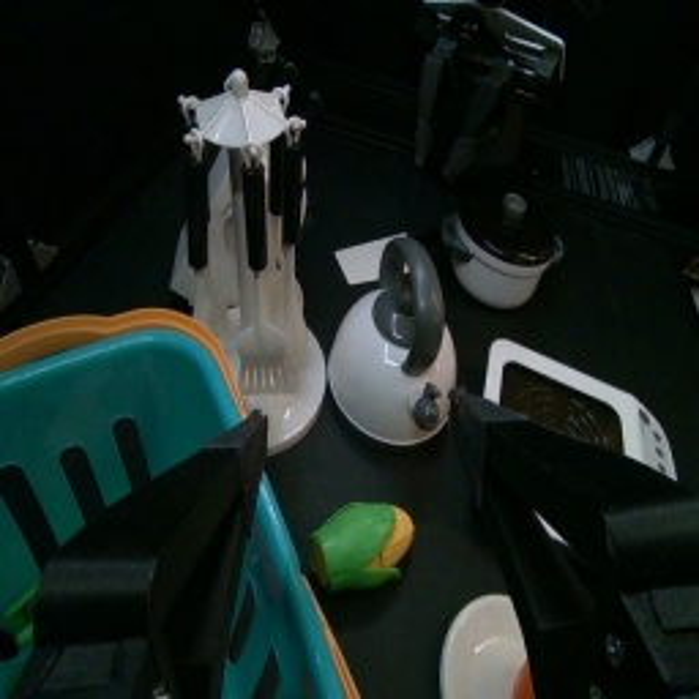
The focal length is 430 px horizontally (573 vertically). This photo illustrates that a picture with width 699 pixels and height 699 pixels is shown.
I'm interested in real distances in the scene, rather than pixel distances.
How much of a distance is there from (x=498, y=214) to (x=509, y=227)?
2.0cm

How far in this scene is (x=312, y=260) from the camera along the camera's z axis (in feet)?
1.634

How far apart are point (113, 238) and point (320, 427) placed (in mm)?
308

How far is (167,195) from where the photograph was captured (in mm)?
544

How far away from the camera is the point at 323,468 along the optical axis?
359 mm

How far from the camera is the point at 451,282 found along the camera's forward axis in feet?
1.680

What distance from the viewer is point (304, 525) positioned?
1.085ft

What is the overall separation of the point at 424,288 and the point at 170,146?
44.7cm

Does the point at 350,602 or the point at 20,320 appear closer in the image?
the point at 350,602

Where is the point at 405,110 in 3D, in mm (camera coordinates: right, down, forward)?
(90, -302, 708)

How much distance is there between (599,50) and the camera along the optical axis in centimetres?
69.6

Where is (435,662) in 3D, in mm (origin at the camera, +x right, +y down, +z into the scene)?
(58, 160, 293)

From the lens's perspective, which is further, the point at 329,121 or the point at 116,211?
the point at 329,121

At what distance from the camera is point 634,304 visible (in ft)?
1.769

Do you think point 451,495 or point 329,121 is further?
point 329,121

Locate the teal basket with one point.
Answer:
[121, 451]

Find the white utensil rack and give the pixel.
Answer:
(247, 247)

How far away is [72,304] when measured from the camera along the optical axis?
432mm

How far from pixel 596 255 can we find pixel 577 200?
0.345 feet
